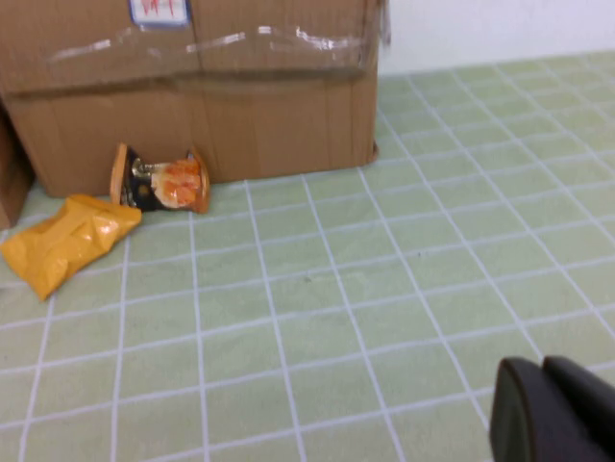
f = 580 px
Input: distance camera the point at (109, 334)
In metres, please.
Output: 0.370 m
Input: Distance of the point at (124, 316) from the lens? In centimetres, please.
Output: 38.1 cm
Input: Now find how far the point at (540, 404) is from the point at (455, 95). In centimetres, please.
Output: 54.7 cm
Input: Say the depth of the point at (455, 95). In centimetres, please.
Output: 60.0 cm
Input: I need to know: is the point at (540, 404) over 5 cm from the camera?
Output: Yes
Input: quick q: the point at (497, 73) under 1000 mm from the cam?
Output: Yes
